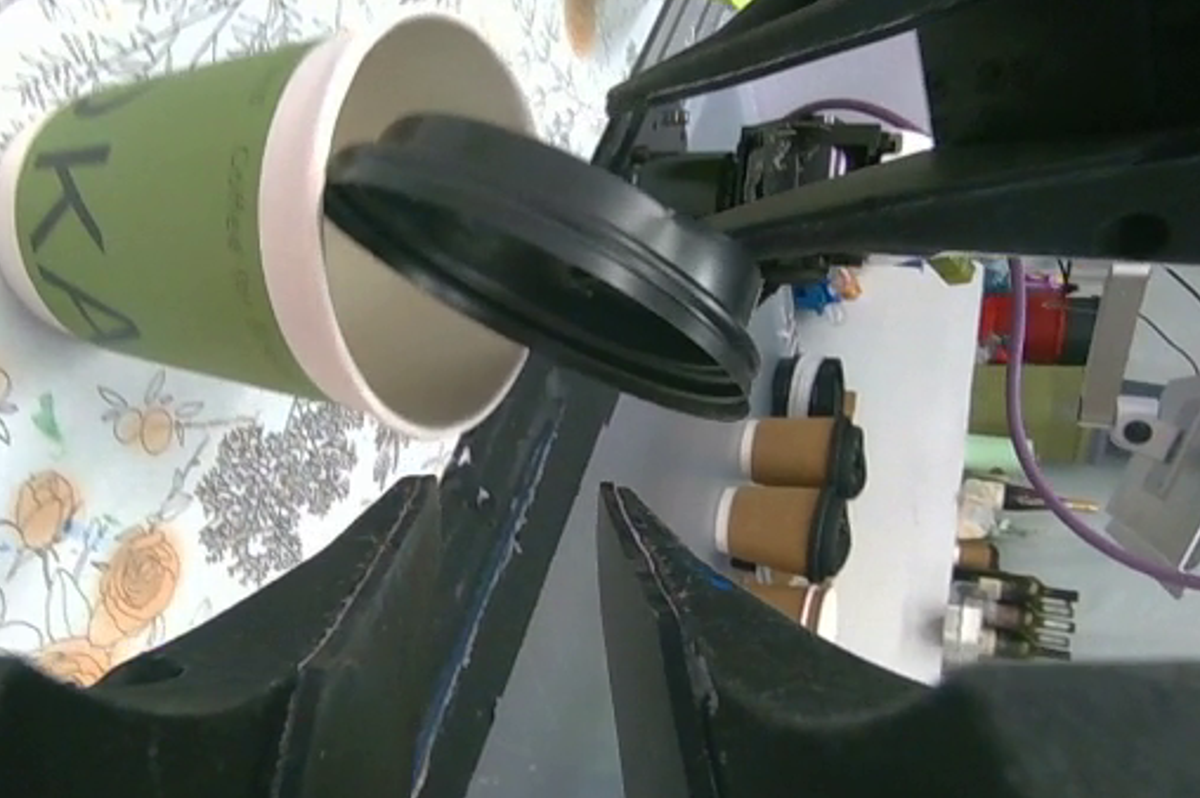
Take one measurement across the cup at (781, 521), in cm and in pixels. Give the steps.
Real size ≈ 7.5 cm
Edges: (780, 573), (783, 488)
Apparent size = √((783 − 780)² + (573 − 488)²) = 85 px
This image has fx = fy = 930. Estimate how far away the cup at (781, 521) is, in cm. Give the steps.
Distance from the camera = focal length × real size / apparent size = 930 × 7.5 / 85 = 82.1 cm
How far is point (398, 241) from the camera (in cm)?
15.6
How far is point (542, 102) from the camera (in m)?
0.462
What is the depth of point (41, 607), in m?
0.236
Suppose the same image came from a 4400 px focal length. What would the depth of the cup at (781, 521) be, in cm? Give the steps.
Distance from the camera = focal length × real size / apparent size = 4400 × 7.5 / 85 = 388.2 cm
